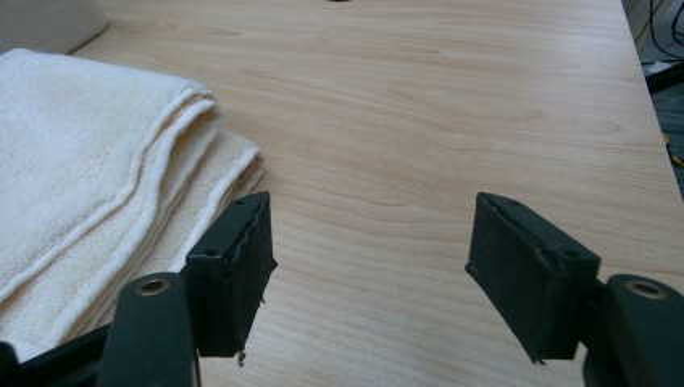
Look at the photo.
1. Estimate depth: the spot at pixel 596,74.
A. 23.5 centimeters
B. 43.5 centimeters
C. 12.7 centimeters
A.
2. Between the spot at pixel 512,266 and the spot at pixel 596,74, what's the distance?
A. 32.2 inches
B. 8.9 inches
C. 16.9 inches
B.
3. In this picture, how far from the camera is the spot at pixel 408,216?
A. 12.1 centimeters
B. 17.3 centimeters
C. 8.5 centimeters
B.
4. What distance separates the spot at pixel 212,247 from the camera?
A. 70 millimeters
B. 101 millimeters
A.
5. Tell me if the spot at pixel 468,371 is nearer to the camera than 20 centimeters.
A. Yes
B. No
A.
